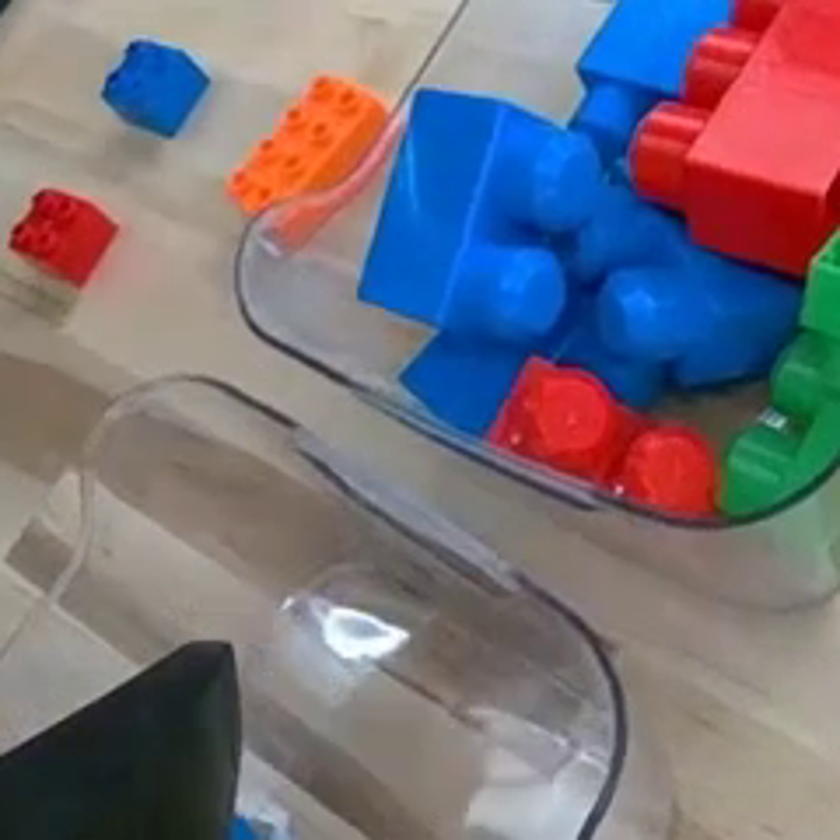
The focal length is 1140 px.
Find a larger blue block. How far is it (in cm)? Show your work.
Pixel: (498, 176)
Opposite edges: (449, 329), (518, 108)
Span in the image = sqrt((518 - 449)^2 + (329 - 108)^2) = 232 px
Physical span: about 6.3 cm
Depth = focal length * physical span / span in the image = 1140 * 6.3 / 232 = 31.0 cm
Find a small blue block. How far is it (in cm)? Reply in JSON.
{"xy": [155, 85], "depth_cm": 48.1}
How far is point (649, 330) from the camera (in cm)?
30.7
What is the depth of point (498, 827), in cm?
33.1
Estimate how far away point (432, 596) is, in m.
0.367
